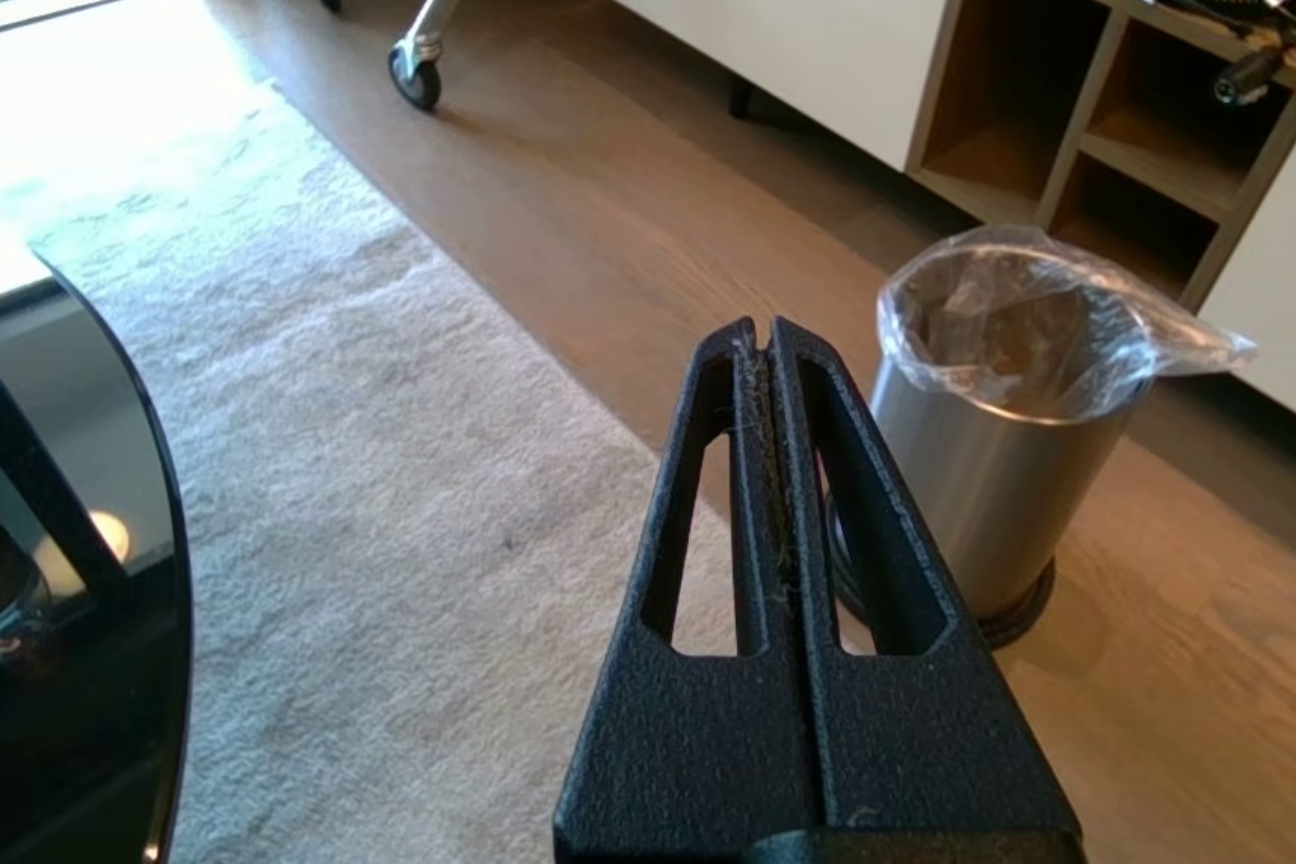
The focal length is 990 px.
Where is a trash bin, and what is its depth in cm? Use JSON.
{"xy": [1029, 336], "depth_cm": 81.1}
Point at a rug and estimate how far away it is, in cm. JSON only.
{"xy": [417, 479], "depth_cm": 100.6}
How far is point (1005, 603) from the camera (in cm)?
88.1
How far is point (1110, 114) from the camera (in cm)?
100.4
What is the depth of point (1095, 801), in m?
0.811
